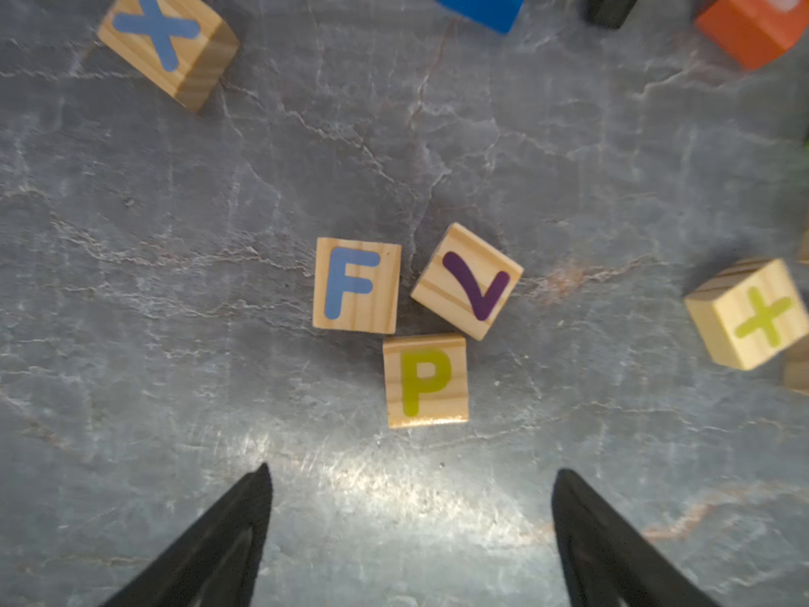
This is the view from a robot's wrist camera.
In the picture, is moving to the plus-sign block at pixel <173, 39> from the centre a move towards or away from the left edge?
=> Towards
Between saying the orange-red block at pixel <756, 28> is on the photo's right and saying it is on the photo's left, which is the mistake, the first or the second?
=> The second
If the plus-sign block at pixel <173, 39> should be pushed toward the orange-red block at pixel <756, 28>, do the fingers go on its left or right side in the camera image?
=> Left
